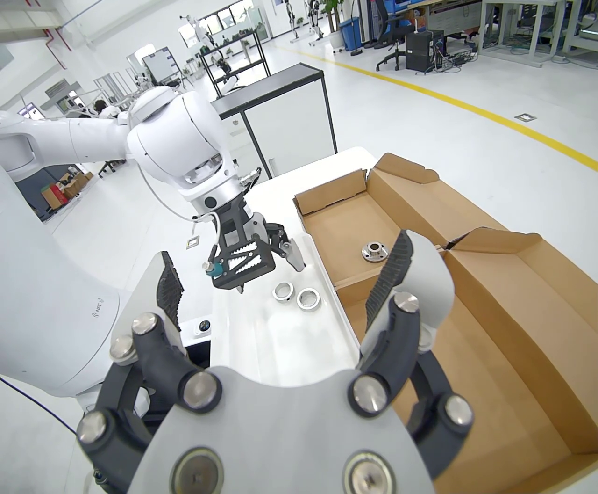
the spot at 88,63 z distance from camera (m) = 5.00
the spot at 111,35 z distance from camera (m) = 4.82
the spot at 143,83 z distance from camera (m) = 4.89
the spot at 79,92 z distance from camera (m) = 4.97
